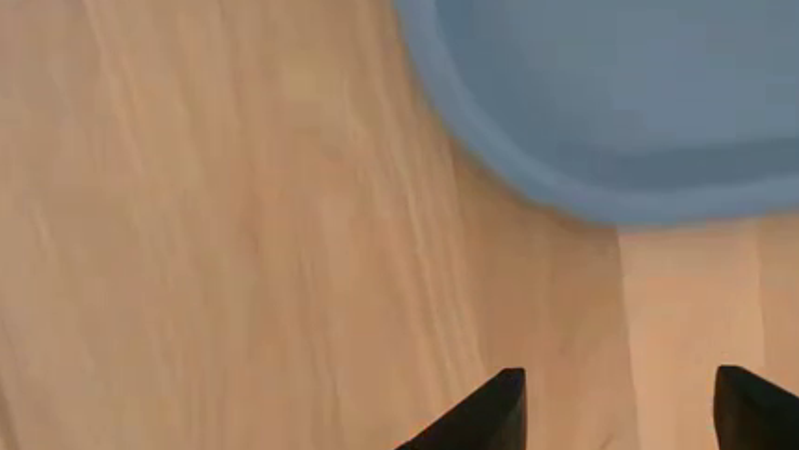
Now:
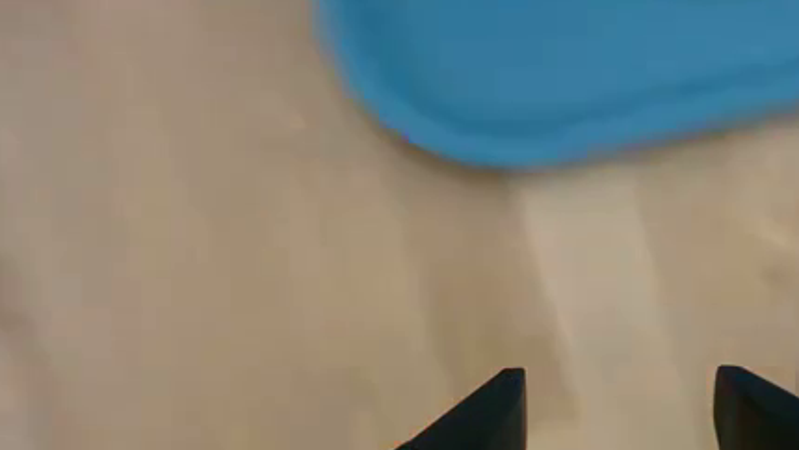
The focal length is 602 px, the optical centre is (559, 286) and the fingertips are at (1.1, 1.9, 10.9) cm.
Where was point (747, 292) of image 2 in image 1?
out of view
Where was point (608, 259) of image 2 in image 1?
[715, 341]
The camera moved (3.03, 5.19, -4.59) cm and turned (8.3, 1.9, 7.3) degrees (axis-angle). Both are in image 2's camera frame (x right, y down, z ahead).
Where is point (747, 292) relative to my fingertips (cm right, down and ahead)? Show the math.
Match in image 1: out of view, so can't triangulate
Estimated depth ~ 25.6 cm
Right of the camera = (x - centre x) * depth / focal length = (747 - 559) * 25.6 / 602 = 8.0 cm
Down from the camera = (y - centre y) * depth / focal length = (292 - 286) * 25.6 / 602 = 0.3 cm
From the fingertips = (right, down, depth) - fingertips = (8.0, 0.3, 25.6) - (1.1, 1.9, 10.9) = (6.9, -1.6, 14.7) cm
Between the fingers? no
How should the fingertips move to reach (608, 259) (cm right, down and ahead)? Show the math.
Match in image 1: (715, 341)
Lens distortion: small
Without the rotation = (715, 341) rotated by (-8.3, -1.9, -7.3) degrees = (708, 410)
Shift in y = 410 - 259 = 151 px
Pixels from centre = 410 - 286 = 124 px
Depth = (focal length * move down - pixels from centre * move ahead) / shift = (602 * 5.19 - 124 * (-4.59)) / 151 = (3124.38 - (-569.16)) / 151 = 3693.54 / 151 = 24.5 cm
Right of the camera = (x - centre x) * depth / focal length = (608 - 559) * 24.5 / 602 = 2.0 cm
Down from the camera = (y - centre y) * depth / focal length = (259 - 286) * 24.5 / 602 = -1.1 cm
From the fingertips = (right, down, depth) - fingertips = (2.0, -1.1, 24.5) - (1.1, 1.9, 10.9) = (0.9, -3.0, 13.6) cm
Between the fingers? no
